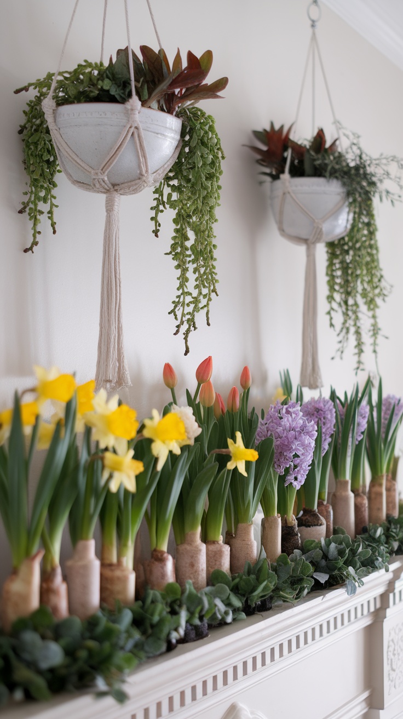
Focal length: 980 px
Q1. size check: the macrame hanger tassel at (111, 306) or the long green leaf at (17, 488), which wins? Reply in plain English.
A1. Taking the macrame hanger tassel at (111, 306) and the long green leaf at (17, 488) at their real sizes, the bigger is the macrame hanger tassel.

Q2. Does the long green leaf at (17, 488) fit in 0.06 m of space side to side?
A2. yep

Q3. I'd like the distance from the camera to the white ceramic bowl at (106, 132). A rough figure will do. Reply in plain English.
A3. In camera coordinates, the white ceramic bowl at (106, 132) has a depth of 1.5 m.

